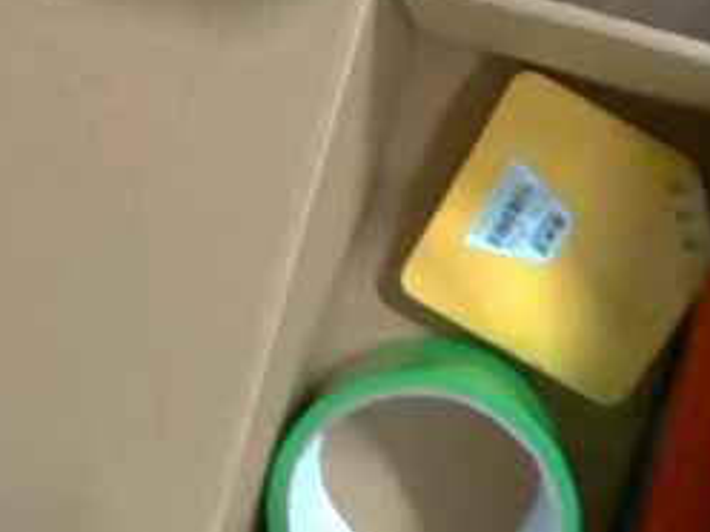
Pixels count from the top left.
- Let's figure out how wide the yellow spiral notebook at column 565, row 255 is. [cm]
= 7.9
- Say the depth of the yellow spiral notebook at column 565, row 255. [cm]
= 28.3
